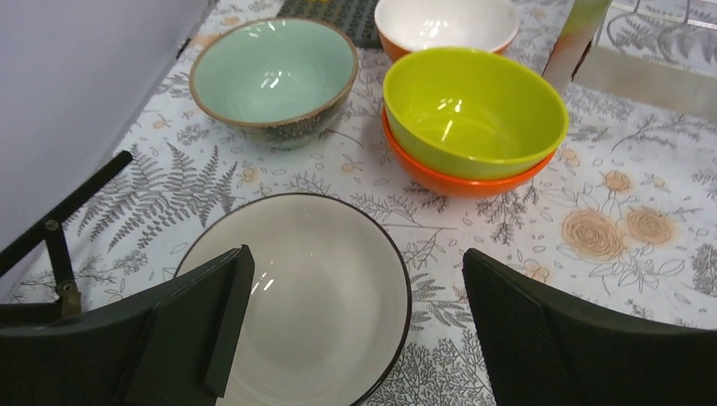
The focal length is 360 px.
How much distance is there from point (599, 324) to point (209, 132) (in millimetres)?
313

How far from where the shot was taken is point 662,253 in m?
0.237

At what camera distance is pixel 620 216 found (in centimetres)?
25.3

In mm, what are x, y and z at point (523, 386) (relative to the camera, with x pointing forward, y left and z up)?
(93, -42, -46)

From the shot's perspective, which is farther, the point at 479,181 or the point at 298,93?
the point at 298,93

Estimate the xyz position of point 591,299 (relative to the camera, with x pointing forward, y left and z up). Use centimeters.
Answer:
(22.3, -14.3, -5.7)

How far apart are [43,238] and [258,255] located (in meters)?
0.122

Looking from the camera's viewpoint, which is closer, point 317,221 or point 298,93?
point 317,221

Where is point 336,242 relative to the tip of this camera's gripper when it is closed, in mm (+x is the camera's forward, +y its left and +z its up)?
(64, 12, -2)

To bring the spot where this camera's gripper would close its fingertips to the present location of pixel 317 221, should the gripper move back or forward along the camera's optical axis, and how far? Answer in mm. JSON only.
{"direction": "forward", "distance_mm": 54}

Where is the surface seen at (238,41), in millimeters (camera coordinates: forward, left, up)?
(284, 95, 130)

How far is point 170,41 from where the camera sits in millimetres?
413

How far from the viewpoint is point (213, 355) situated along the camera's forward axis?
0.111 m

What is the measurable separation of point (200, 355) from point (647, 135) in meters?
0.352

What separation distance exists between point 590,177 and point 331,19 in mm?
293

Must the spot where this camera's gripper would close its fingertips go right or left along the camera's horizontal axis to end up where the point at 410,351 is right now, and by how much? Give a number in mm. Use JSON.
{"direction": "right", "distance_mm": 31}

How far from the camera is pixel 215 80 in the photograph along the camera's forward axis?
26.9cm

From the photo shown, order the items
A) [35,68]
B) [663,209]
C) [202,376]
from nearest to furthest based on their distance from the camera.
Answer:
1. [202,376]
2. [663,209]
3. [35,68]

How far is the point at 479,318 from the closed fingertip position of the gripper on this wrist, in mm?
53

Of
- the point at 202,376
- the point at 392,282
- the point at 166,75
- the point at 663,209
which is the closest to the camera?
the point at 202,376

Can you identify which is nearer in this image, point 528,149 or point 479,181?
point 479,181

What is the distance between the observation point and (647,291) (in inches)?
8.83

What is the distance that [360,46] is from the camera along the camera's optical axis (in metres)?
0.366

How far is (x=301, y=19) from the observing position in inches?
11.39

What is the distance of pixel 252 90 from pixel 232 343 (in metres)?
0.218

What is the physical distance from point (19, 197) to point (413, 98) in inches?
12.13

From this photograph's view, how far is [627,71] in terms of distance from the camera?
0.775 feet
